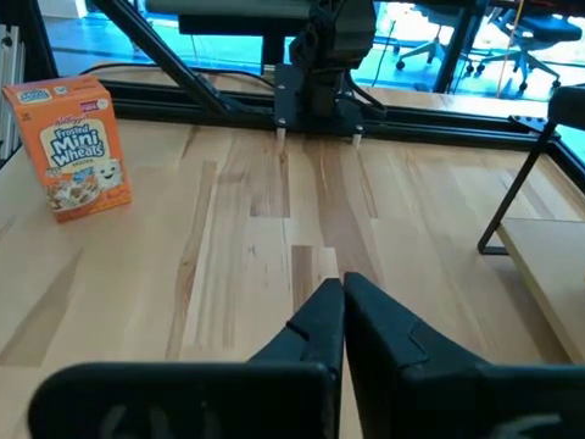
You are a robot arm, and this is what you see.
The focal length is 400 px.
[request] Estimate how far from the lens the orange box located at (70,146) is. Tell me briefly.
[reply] Around 34.1 centimeters.
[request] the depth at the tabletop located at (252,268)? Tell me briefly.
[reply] About 36.8 centimeters from the camera.
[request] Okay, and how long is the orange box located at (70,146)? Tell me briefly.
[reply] 12.5 centimeters, roughly.
